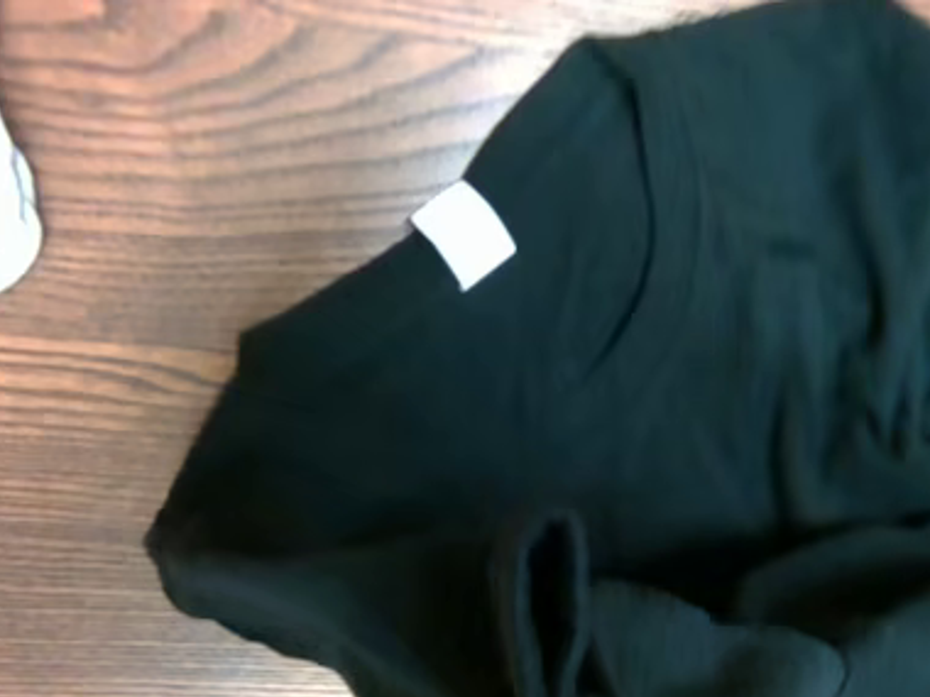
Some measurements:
the white neck tag @ <458, 221> camera distance (cm): 30
the white neck tag @ <458, 221> width (real) (cm): 3
